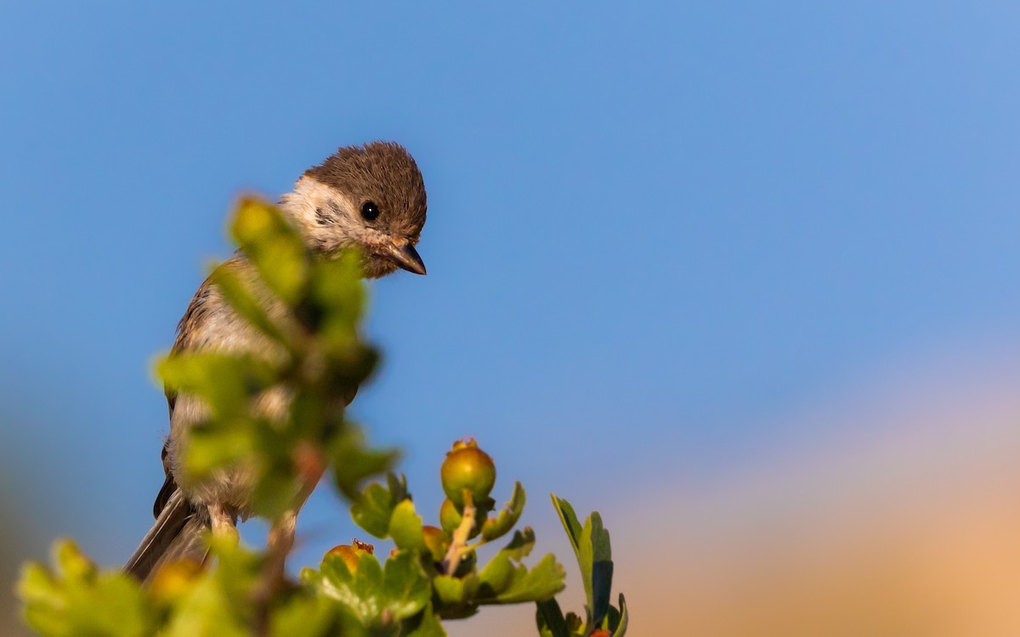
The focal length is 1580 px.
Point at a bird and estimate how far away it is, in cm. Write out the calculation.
Location: (326, 228)
Edges: (139, 579), (391, 142)
Size in pixels = √((391 - 139)² + (579 - 142)²) = 504 px
Physical size ≈ 10.5 cm
Distance from the camera = focal length · physical size / size in pixels = 1580 · 10.5 / 504 = 32.9 cm
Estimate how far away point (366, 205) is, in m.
0.338
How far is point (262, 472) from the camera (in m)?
0.145
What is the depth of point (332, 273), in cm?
14.6
